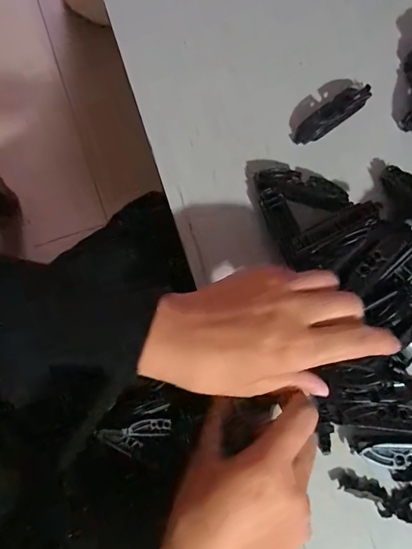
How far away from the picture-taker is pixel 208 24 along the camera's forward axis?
1.996 ft

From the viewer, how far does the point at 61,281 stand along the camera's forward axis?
491 millimetres

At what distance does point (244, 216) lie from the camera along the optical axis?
34.9 cm

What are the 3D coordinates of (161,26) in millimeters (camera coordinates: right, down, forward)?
(-63, -354, 611)

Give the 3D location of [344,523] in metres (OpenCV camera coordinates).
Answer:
(0.097, 0.175, 0.291)

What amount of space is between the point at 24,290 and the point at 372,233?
37.1cm

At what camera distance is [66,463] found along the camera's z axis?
472mm

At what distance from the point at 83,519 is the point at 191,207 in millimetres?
345

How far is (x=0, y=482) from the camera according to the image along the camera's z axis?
17.70 inches

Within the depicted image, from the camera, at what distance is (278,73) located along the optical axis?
653 mm

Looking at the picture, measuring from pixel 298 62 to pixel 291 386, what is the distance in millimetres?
544

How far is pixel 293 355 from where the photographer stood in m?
0.229

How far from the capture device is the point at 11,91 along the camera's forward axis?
1.121 metres

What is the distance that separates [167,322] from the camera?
0.247 metres

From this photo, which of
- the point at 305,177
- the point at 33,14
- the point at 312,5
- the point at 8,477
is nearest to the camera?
the point at 305,177

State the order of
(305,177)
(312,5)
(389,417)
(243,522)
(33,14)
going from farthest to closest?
(33,14) > (312,5) > (305,177) > (389,417) > (243,522)

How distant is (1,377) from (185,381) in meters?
0.319

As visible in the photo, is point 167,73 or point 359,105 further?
point 167,73

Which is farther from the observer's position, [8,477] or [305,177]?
[8,477]

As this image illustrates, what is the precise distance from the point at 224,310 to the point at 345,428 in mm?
144

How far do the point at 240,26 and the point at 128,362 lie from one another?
49.2cm

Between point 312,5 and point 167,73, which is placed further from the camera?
point 167,73

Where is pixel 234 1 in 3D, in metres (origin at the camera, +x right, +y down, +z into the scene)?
(0.039, -0.373, 0.581)
